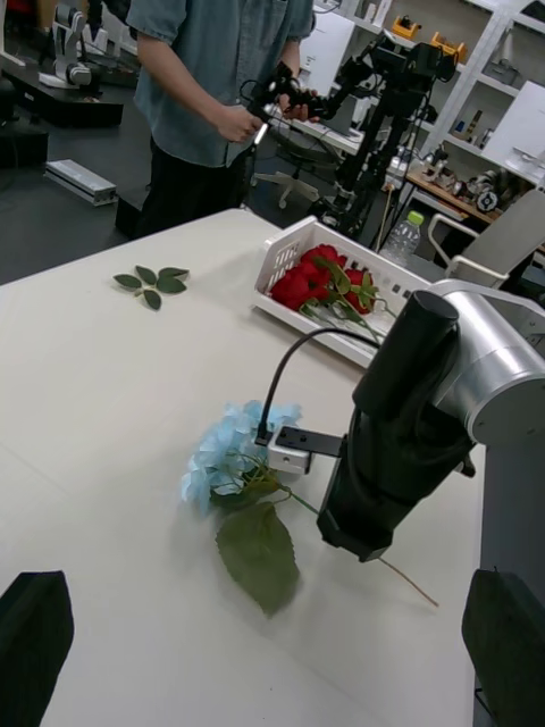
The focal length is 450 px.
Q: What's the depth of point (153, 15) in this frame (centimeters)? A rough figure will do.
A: Somewhere near 102 centimeters.
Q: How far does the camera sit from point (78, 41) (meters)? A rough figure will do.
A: 3.37 meters.
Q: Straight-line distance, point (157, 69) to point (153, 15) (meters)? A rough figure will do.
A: Somewhere around 0.11 meters.
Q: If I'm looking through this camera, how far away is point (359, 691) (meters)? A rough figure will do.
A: It's roughly 0.38 meters from the lens.
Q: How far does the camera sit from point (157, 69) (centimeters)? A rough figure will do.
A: Its depth is about 108 centimeters.
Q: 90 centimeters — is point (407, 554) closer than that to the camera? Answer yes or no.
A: yes
